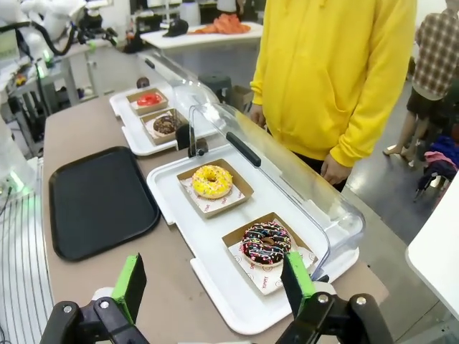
Operator: Tell me the coordinates of the donut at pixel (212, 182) in the camera's frame of reference, where the axes are x right, y up, z backward, in millimetres.
Robot: [-41, -12, -610]
